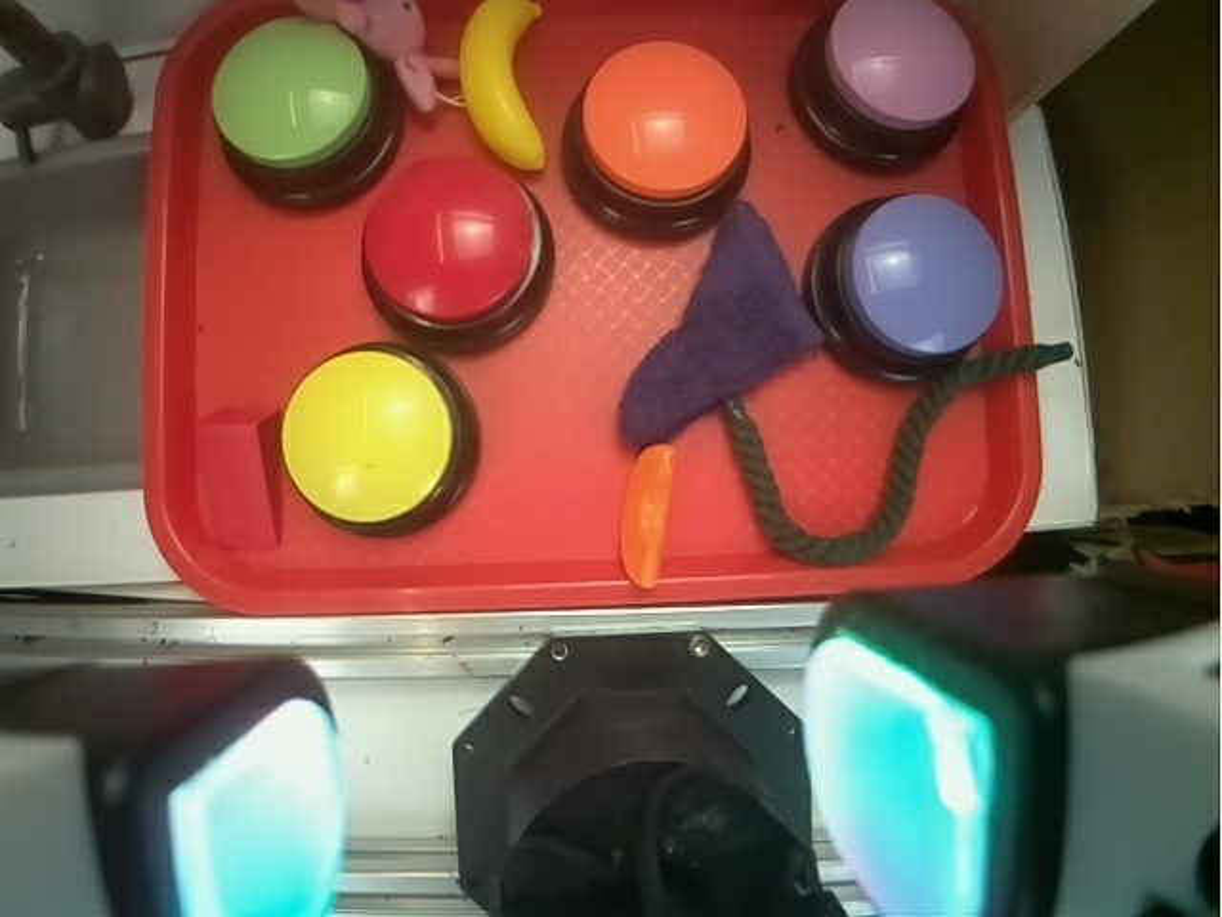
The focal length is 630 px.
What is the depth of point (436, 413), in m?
0.258
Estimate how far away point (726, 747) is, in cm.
23.3
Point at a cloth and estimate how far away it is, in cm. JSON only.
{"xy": [722, 329], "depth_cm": 27.4}
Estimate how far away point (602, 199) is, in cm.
28.0
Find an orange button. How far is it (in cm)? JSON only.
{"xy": [667, 117], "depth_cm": 25.8}
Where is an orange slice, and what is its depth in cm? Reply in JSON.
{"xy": [646, 516], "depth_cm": 27.0}
